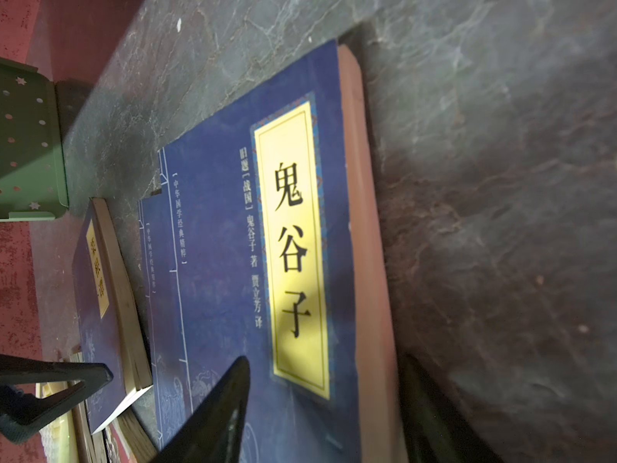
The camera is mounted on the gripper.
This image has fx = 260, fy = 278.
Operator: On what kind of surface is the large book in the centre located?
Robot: The book is on a dark grey, marbled surface.
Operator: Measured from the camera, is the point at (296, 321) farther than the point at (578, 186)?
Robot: yes
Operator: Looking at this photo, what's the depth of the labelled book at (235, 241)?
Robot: 0.117 m
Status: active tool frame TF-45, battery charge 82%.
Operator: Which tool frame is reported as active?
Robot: The active tool frame is TF-45.
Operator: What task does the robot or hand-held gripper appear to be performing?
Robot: Grasping or handling a book
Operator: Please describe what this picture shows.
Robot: The picture shows a dark blue book with a yellow title label bearing Chinese characters, lying on a dark, marbled surface near gripper fingers, with other books and a green object with a pattern of small light marks to the left.
